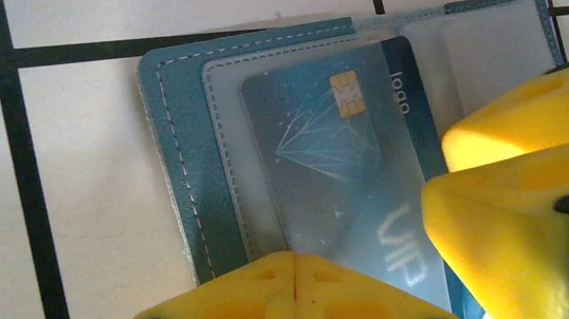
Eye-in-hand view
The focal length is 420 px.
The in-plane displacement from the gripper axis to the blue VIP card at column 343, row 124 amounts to 1.3 cm right and 2.6 cm up.
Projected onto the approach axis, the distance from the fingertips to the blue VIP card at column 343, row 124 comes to 2.5 cm.
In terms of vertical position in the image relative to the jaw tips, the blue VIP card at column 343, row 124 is further up.
